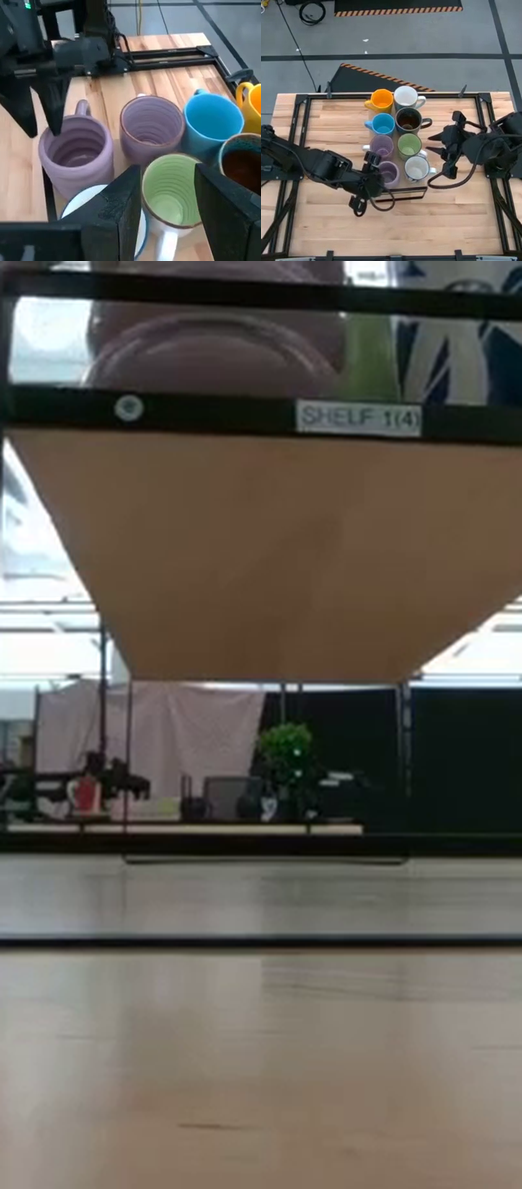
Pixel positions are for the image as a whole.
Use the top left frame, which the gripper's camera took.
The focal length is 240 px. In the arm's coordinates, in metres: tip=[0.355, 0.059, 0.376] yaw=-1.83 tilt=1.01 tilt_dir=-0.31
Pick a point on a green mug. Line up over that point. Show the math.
Green mug: pixel (167, 192)
Spot straight below the gripper: (145, 241)
Gap right in the picture ≈ 0.034 m
Gap up in the picture ≈ 0.072 m
Picture right, in the arm's axes = (cos(yaw), sin(yaw)) = (cos(-1.83), sin(-1.83)) = (-0.256, -0.967)
Picture up, in the arm's axes = (-sin(yaw), cos(yaw)) = (0.967, -0.256)
Move = gap right × picture right + gap up × picture up = 0.034 × (-0.256, -0.967) + 0.072 × (0.967, -0.256) = (0.061, -0.051) m
New position = tip + move = (0.355, 0.059) + (0.061, -0.051) = (0.416, 0.008) m
Distance to move = √(0.061² + (-0.051)²) = 0.080 m
Lined up before the move (within 0.02 m)? 0.080 ≥ 0.02, so no
